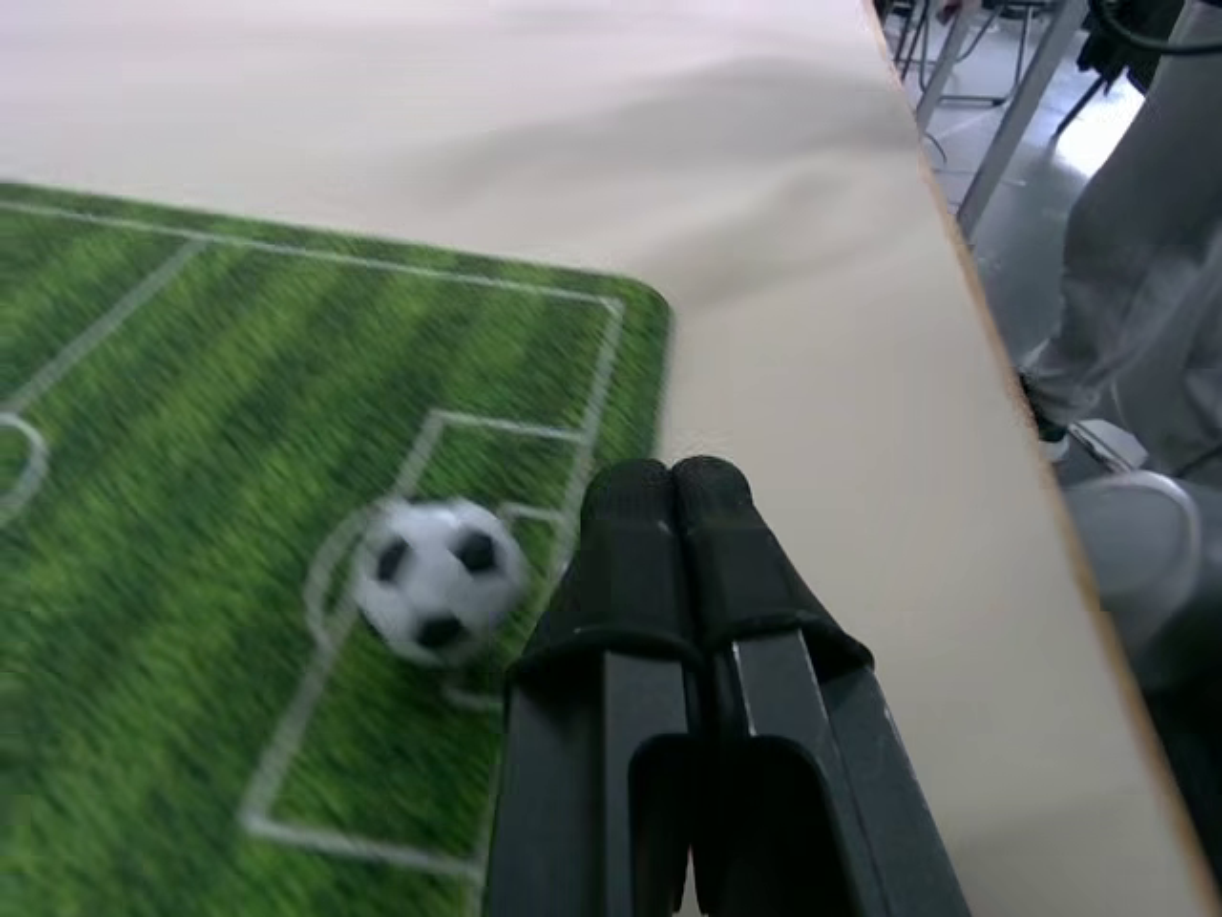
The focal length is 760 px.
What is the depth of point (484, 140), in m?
0.252
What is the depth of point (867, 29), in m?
0.372
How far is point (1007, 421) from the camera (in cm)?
16.6
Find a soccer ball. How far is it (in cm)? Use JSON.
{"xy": [440, 575], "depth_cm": 11.0}
